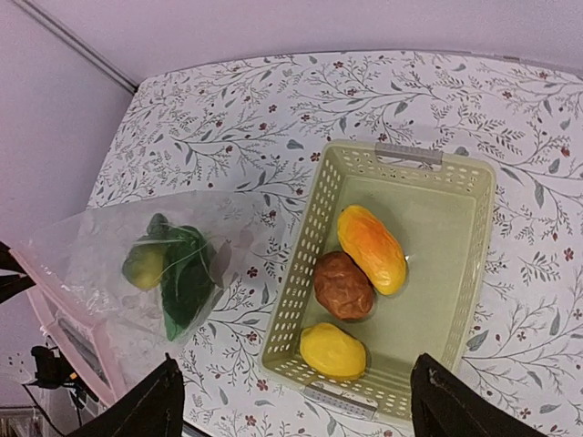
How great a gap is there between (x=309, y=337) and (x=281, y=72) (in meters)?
0.477

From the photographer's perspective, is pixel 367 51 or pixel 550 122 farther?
pixel 367 51

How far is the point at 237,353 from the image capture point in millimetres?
426

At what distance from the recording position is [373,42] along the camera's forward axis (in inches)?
19.54

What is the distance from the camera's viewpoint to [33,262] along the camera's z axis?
0.211 meters

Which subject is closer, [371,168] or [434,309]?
[434,309]

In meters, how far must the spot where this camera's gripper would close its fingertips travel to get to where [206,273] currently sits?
0.244

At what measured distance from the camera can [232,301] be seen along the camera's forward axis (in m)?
0.455

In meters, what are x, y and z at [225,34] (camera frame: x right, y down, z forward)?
(-0.140, -0.381, 0.562)

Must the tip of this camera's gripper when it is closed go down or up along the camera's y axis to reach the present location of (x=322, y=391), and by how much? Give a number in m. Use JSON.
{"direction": "down", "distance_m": 0.133}

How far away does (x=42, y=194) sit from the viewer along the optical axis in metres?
0.625

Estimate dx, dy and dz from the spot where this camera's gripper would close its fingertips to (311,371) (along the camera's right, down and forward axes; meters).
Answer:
(0.022, 0.136, 0.251)

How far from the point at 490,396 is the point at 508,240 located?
19.8cm

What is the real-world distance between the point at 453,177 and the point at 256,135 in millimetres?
339

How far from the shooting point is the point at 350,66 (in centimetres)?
50.4

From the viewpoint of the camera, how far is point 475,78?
40.7 cm

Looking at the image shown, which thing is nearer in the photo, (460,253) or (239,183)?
(460,253)

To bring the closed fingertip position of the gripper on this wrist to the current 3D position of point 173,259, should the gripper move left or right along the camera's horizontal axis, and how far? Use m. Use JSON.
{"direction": "left", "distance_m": 0.120}

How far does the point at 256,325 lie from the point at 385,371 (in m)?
0.193

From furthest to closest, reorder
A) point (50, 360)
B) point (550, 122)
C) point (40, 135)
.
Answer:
point (40, 135) > point (50, 360) > point (550, 122)

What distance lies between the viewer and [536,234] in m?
0.315

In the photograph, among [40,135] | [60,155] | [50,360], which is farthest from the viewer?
[60,155]

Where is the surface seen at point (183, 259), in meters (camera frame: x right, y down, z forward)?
(-0.109, 0.042, 0.294)

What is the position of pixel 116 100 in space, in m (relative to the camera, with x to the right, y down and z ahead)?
(-0.528, -0.347, 0.782)

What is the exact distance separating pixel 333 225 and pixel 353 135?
146 mm

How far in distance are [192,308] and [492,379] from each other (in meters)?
0.362

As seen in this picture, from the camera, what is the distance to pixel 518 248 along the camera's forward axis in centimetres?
32.1
